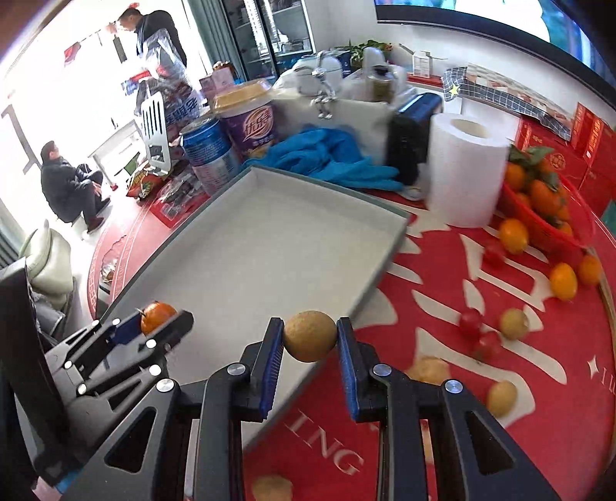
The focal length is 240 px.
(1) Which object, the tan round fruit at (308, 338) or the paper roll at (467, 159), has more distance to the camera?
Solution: the paper roll
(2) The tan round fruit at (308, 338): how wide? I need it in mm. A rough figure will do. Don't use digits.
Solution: twenty-five millimetres
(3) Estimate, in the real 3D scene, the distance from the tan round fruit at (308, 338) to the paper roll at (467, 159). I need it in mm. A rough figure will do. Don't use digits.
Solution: one hundred eighty-seven millimetres
